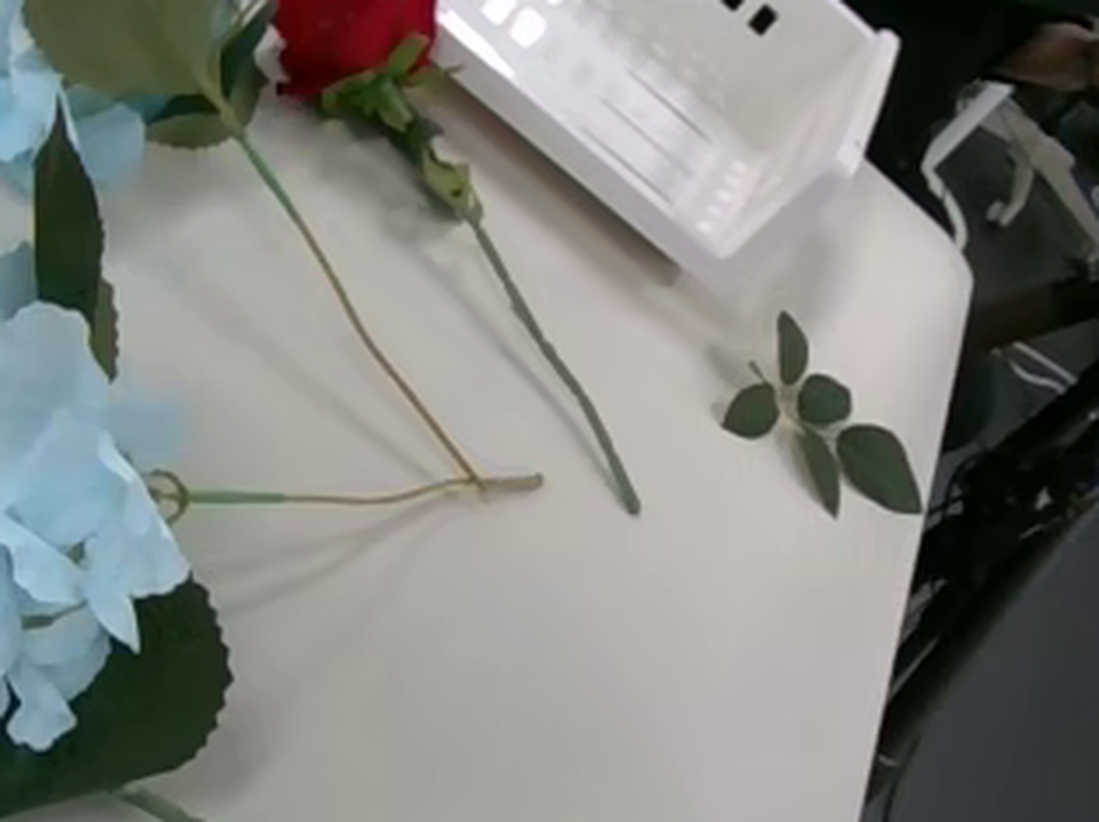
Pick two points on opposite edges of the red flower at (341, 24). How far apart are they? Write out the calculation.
True span ≈ 7.6 cm
Endpoints: (278, 32), (434, 14)
Span in the image = sqrt((434 - 278)^2 + (32 - 14)^2) = 157 px
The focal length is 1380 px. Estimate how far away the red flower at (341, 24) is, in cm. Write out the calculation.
Distance from the camera = focal length * true span / span in the image = 1380 * 7.6 / 157 = 66.8 cm
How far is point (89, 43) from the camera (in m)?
0.483
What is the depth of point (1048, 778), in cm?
216.5
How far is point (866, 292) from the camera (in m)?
0.959
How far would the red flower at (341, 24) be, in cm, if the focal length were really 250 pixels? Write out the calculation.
Distance from the camera = focal length * true span / span in the image = 250 * 7.6 / 157 = 12.1 cm
